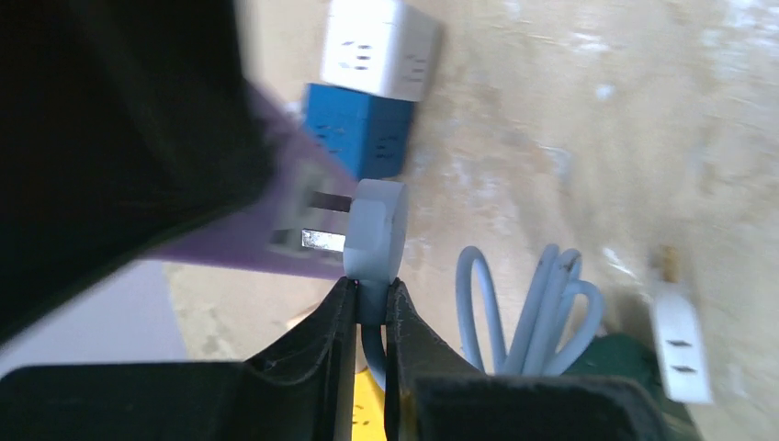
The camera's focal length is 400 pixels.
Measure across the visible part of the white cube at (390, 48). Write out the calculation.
Actual size ≈ 7.5 cm
Endpoints: (326, 38), (434, 55)
Apparent size = √((434 − 326)² + (55 − 38)²) = 109 px
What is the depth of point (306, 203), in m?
0.13
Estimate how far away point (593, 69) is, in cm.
23.1
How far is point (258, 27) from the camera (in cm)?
37.2
